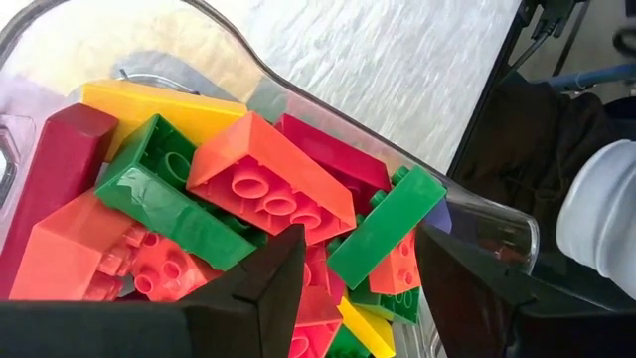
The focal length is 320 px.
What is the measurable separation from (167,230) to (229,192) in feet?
0.083

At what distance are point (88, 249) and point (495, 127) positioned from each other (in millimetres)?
634

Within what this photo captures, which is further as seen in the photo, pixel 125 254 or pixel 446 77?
pixel 446 77

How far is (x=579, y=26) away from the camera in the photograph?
6.312ft

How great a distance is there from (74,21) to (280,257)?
0.153 meters

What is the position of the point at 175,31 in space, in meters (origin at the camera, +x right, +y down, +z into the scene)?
(-0.076, -0.079, 0.167)

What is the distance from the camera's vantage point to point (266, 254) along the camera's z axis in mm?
81

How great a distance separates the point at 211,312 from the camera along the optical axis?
1.74 inches

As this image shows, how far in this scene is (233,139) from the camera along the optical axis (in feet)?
0.356

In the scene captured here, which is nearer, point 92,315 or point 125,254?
point 92,315

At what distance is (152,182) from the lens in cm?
10.2

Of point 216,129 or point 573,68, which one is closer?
point 216,129

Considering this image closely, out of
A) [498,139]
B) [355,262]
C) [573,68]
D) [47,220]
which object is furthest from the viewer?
[573,68]

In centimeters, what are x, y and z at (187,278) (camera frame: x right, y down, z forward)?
(-5.6, 4.1, 13.4)

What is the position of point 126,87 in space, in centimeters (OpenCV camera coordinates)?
(-7.8, -3.8, 12.8)

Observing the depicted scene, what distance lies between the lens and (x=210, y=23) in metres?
0.174

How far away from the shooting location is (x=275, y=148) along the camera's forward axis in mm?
114

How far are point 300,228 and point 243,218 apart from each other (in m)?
0.038

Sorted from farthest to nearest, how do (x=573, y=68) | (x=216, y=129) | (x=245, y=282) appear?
(x=573, y=68)
(x=216, y=129)
(x=245, y=282)

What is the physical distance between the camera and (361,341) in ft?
0.747

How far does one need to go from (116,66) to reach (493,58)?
12.23 inches

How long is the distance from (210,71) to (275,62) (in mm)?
41

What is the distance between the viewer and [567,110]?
0.631 metres
